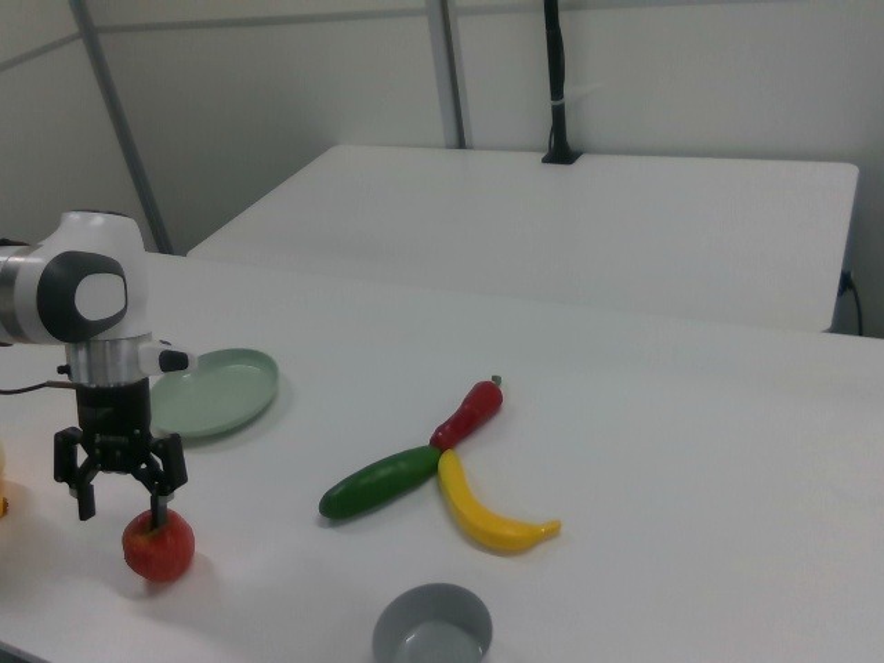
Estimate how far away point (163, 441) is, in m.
0.911
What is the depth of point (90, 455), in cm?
92.7
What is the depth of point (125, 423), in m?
0.903
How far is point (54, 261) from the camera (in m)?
0.785
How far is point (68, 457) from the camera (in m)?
0.947
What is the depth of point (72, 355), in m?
0.885
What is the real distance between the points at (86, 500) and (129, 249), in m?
0.299
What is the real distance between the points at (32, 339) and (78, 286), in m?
0.071
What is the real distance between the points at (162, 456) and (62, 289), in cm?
22.5
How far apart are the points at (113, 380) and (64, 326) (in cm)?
11.1
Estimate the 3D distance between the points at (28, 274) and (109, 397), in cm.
17.1
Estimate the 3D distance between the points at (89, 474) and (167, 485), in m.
0.098
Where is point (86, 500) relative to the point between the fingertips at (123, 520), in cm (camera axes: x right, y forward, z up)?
-4.3, 0.2, 2.2
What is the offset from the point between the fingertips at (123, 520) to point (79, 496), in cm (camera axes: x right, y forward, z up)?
-4.8, -0.5, 2.8
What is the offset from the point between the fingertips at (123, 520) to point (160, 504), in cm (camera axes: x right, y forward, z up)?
5.0, -2.3, 2.2
